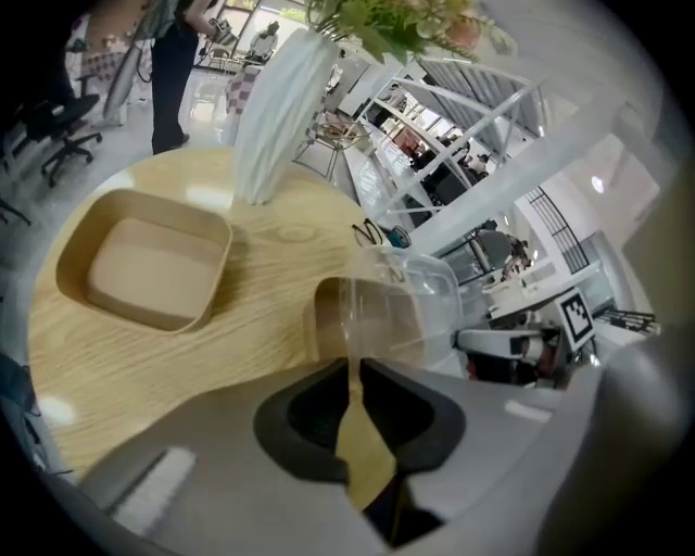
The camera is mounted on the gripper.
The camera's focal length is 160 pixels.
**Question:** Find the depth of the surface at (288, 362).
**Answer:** About 14.8 cm.

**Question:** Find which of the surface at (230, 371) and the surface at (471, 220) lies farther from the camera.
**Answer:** The surface at (471, 220).

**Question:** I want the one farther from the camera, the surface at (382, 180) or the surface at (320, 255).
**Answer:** The surface at (382, 180).

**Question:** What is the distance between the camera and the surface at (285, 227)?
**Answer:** About 21.7 cm.

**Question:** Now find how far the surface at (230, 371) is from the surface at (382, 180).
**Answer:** About 263.6 cm.

